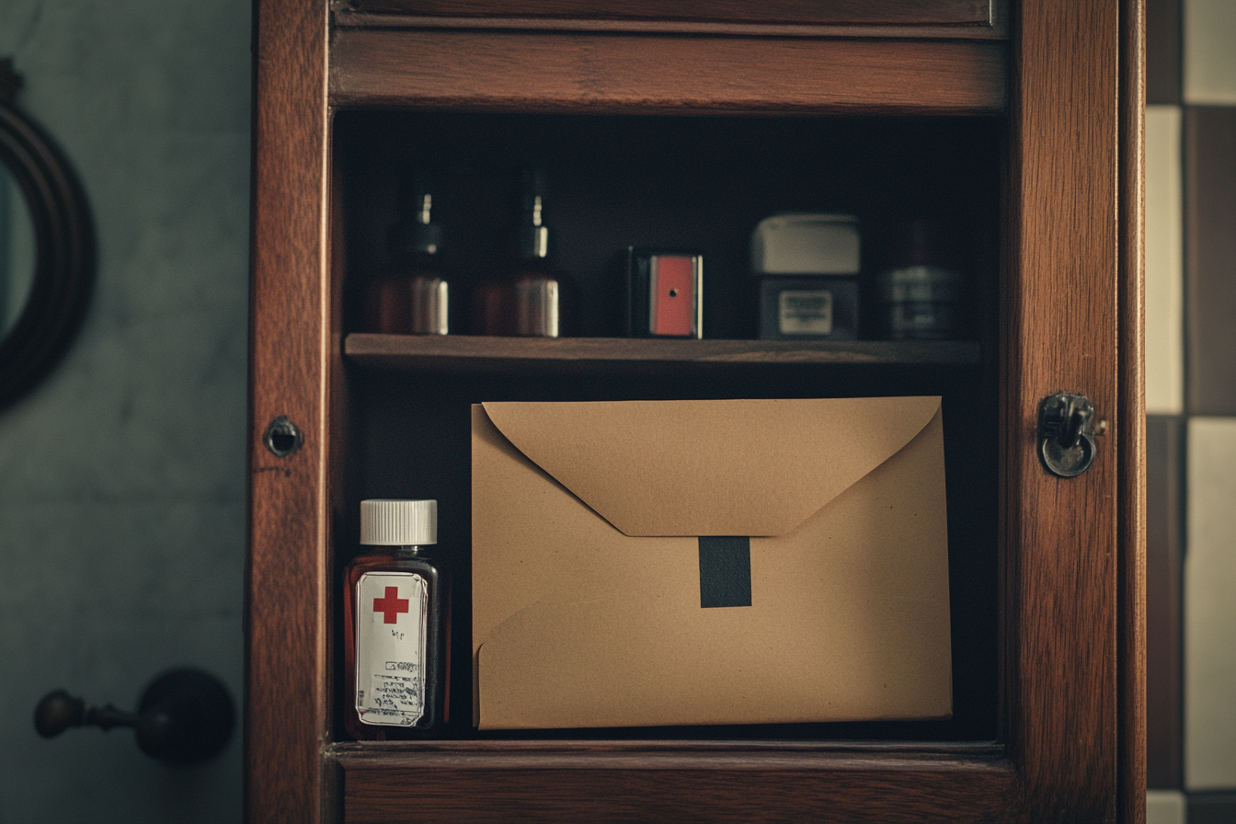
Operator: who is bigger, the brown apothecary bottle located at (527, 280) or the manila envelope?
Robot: manila envelope
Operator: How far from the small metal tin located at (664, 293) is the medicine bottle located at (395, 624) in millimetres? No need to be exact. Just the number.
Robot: 220
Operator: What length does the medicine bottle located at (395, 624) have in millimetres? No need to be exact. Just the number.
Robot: 117
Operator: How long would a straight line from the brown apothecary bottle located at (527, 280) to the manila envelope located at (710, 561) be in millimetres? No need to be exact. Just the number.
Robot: 178
